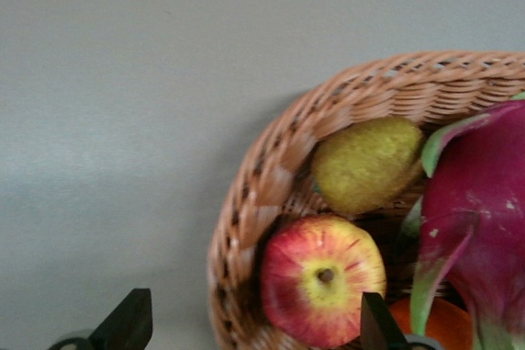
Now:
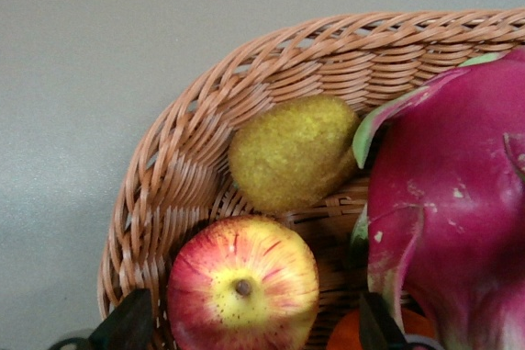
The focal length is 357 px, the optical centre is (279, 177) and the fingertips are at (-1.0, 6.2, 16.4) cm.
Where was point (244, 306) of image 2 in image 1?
[326, 290]
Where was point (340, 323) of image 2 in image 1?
[392, 307]
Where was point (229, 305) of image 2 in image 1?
[315, 289]
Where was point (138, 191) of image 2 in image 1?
[245, 192]
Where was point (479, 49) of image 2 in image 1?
out of view
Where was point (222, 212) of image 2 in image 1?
[294, 209]
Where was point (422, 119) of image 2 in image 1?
[482, 141]
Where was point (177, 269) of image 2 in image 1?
[273, 257]
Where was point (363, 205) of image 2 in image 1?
[410, 208]
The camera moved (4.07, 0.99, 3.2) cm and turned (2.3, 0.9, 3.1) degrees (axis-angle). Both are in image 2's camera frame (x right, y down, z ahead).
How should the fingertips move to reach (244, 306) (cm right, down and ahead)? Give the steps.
Same point in image 1: (326, 290)
Lens distortion: small
Without the rotation = (326, 290) rotated by (-2.3, -0.9, -3.1) degrees = (327, 303)
Parallax in x = 327 − 244 = 83 px
Pixels from centre = 327 − 279 = 48 px
Depth = (focal length × move right − pixels from centre × move ahead) ÷ parallax = (357 × 4.07 − 48 × 3.2) ÷ 83 = (1452.99 − 153.6) ÷ 83 = 1299.39 ÷ 83 = 15.7 cm
Right of the camera = (x − centre x) × depth ÷ focal length = (244 − 279) × 15.7 ÷ 357 = -1.5 cm
Down from the camera = (y − centre y) × depth ÷ focal length = (306 − 177) × 15.7 ÷ 357 = 5.7 cm
Offset = (right, down, depth) − fingertips = (-1.5, 5.7, 15.7) − (-1.0, 6.2, 16.4) = (-0.5, -0.5, -0.7) cm
Between the fingers? yes
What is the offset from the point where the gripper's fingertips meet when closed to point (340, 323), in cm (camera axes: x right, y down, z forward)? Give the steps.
Same point in image 1: (392, 307)
Lens distortion: small
Without the rotation = (392, 307) rotated by (-2.3, -0.9, -3.1) degrees = (395, 317)
Parallax in x = 395 − 340 = 55 px
Pixels from centre = 395 − 279 = 116 px
Depth = (focal length × move right − pixels from centre × move ahead) ÷ parallax = (357 × 4.07 − 116 × 3.2) ÷ 55 = (1452.99 − 371.2) ÷ 55 = 1081.79 ÷ 55 = 19.7 cm
Right of the camera = (x − centre x) × depth ÷ focal length = (340 − 279) × 19.7 ÷ 357 = 3.4 cm
Down from the camera = (y − centre y) × depth ÷ focal length = (323 − 177) × 19.7 ÷ 357 = 8.1 cm
Offset = (right, down, depth) − fingertips = (3.4, 8.1, 19.7) − (-1.0, 6.2, 16.4) = (4.4, 1.9, 3.3) cm
Between the fingers? no
